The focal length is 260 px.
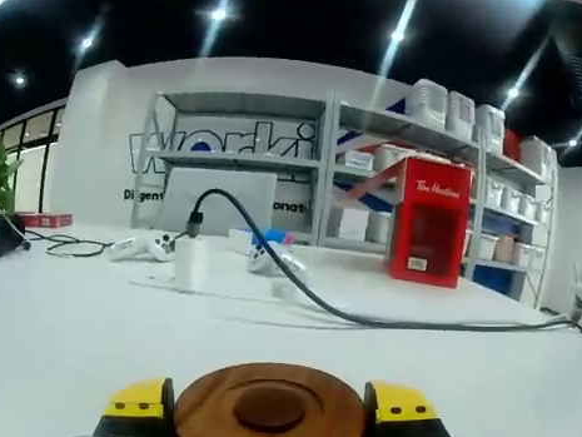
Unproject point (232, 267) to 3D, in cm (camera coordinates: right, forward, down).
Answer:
(-10.6, 47.0, 8.7)

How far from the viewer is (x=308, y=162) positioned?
1.91m

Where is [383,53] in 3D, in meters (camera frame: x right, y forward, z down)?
(0.966, 2.286, -1.761)

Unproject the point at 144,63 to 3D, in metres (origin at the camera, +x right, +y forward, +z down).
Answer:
(-1.681, 2.448, -1.942)

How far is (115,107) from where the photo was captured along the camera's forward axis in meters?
2.40

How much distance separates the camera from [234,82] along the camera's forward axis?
2.48 metres

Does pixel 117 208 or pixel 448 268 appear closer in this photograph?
pixel 448 268

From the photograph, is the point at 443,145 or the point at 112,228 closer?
the point at 112,228

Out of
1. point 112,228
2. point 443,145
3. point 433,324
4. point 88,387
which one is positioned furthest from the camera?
point 443,145

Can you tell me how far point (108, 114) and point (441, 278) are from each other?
325.3cm

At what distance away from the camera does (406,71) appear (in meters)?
2.46

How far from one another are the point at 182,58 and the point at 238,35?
735mm

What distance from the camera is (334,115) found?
1909mm

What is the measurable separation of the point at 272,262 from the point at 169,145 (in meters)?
2.44

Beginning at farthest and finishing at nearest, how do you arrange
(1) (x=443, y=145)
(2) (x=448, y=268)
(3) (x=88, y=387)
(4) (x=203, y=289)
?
(1) (x=443, y=145) > (2) (x=448, y=268) > (4) (x=203, y=289) > (3) (x=88, y=387)

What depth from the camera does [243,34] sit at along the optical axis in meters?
2.21

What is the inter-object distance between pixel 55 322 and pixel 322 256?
0.65 metres

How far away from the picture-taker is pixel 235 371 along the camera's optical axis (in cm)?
9.5

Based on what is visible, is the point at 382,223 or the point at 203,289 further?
the point at 382,223

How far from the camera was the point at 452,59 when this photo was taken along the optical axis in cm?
207.8

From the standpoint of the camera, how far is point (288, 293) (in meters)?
0.33

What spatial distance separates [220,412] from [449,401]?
0.16 meters

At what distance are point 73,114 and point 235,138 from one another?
206.9 cm
